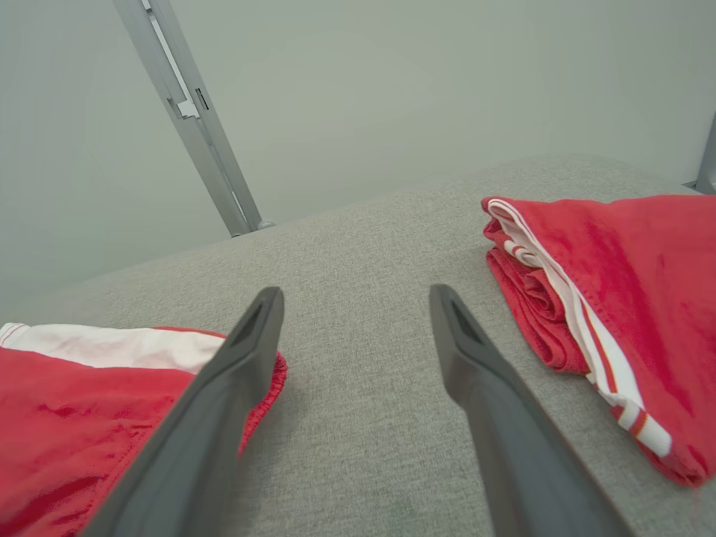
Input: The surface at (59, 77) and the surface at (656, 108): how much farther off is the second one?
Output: 15.8 cm
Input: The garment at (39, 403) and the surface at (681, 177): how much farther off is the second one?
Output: 58.6 cm
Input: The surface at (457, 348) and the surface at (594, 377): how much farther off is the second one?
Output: 8.6 cm
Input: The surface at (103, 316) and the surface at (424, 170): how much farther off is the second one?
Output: 39.7 cm
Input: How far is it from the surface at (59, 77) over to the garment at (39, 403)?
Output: 59.1 cm
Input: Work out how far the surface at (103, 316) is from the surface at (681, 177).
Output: 107.9 cm
